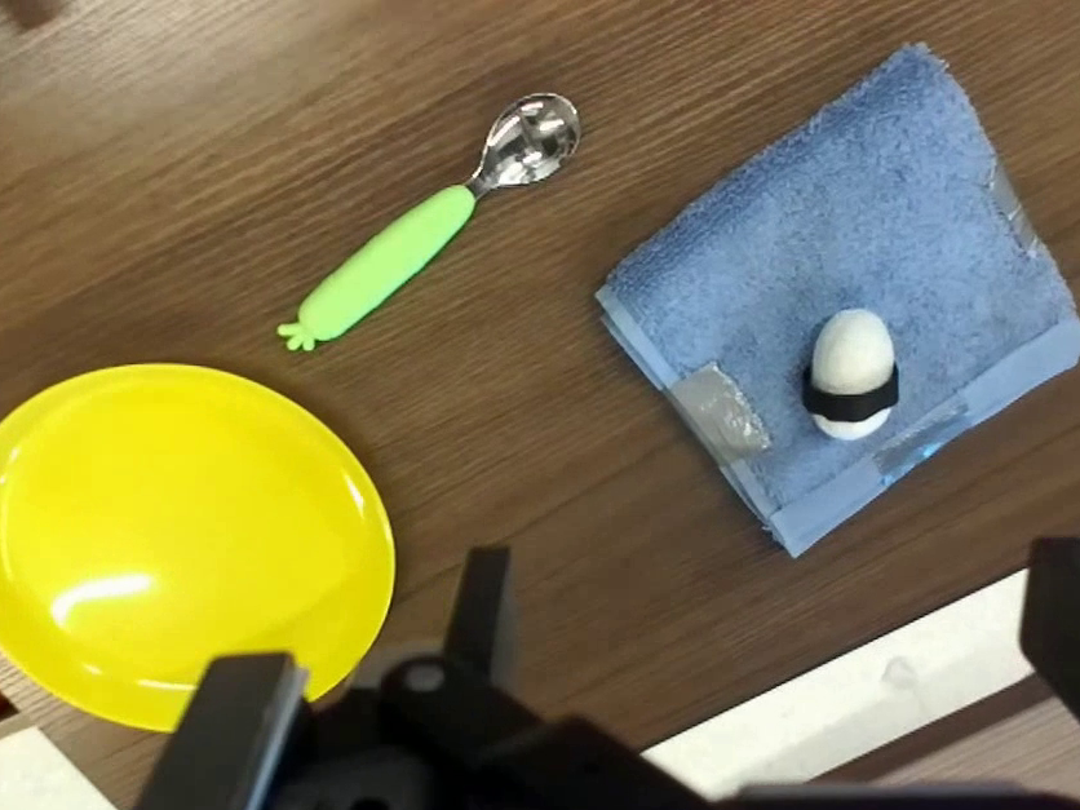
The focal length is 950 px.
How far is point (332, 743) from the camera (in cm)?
11.1
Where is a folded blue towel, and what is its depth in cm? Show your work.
Position in the image: (892, 194)
Edge pixels: (688, 425), (1012, 188)
Span in pixels = √((1012 − 688)² + (425 − 188)²) = 401 px
Physical span ≈ 17.3 cm
Depth = focal length × physical span ÷ span in pixels = 950 × 17.3 ÷ 401 = 41.0 cm
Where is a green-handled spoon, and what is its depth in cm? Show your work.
Position in the image: (383, 264)
Edge pixels: (305, 350), (571, 103)
Span in pixels = √((571 − 305)² + (350 − 103)²) = 363 px
Physical span ≈ 15.0 cm
Depth = focal length × physical span ÷ span in pixels = 950 × 15.0 ÷ 363 = 39.3 cm
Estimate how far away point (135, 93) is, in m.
0.366
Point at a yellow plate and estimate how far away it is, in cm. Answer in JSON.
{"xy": [169, 541], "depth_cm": 43.6}
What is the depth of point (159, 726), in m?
0.456
